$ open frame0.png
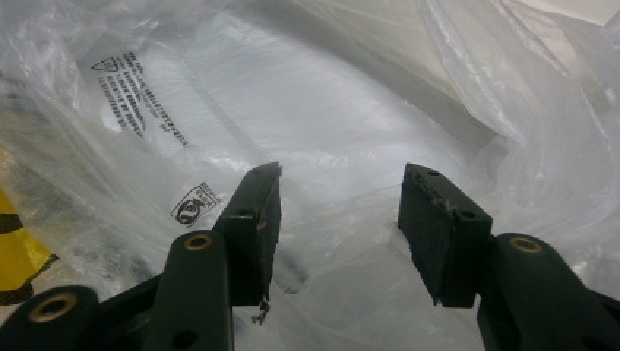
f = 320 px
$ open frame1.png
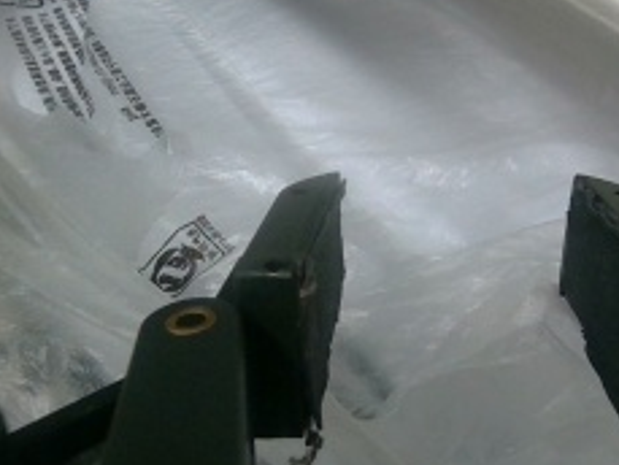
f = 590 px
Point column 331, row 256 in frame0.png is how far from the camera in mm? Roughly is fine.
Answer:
About 142 millimeters
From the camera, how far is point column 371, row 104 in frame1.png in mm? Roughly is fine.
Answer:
About 190 millimeters
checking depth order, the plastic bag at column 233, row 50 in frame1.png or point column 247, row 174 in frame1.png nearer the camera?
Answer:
Point column 247, row 174 in frame1.png
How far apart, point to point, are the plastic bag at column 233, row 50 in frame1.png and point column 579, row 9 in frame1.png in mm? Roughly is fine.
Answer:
About 131 millimeters
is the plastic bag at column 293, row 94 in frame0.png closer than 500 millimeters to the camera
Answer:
Yes
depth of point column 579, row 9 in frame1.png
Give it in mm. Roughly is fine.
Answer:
About 209 millimeters
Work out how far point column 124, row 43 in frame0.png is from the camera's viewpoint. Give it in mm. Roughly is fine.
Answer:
About 231 millimeters
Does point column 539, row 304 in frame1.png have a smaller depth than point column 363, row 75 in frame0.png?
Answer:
Yes
